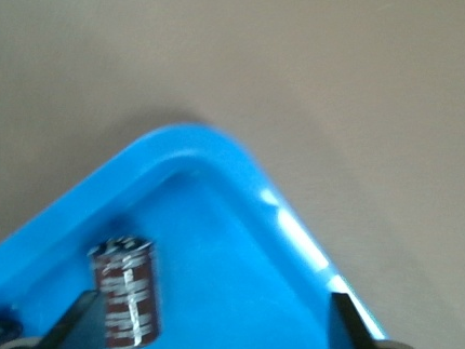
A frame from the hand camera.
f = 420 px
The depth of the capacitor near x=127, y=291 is 181 mm.
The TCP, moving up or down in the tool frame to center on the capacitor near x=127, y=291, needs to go 4 mm up.
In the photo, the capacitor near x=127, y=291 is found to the left of the gripper.
